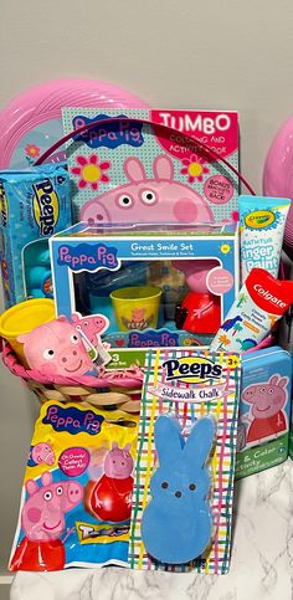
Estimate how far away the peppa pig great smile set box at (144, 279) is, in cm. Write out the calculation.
Edge pixels: (53, 286), (239, 286)
Physical size ≈ 22.4 cm
Size in the image = 239 - 53 = 186 px
Focal length ≈ 600 px
Distance from the camera = focal length × physical size / size in the image = 600 × 22.4 / 186 = 72.3 cm
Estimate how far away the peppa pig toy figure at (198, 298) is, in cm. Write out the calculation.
Edge pixels: (195, 260), (199, 334)
Physical size ≈ 8.9 cm
Size in the image = √((199 - 195)² + (334 - 260)²) = 74 px
Distance from the camera = focal length × physical size / size in the image = 600 × 8.9 / 74 = 72.2 cm
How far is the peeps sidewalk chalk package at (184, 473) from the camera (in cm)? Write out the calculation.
Edge pixels: (191, 348), (178, 567)
Physical size ≈ 21.2 cm
Size in the image = √((191 - 178)² + (567 - 348)²) = 219 px
Distance from the camera = focal length × physical size / size in the image = 600 × 21.2 / 219 = 58.1 cm
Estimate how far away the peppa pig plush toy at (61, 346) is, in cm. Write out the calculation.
Edge pixels: (53, 320), (80, 376)
Physical size ≈ 6.6 cm
Size in the image = √((80 - 53)² + (376 - 320)²) = 62 px
Distance from the camera = focal length × physical size / size in the image = 600 × 6.6 / 62 = 63.9 cm
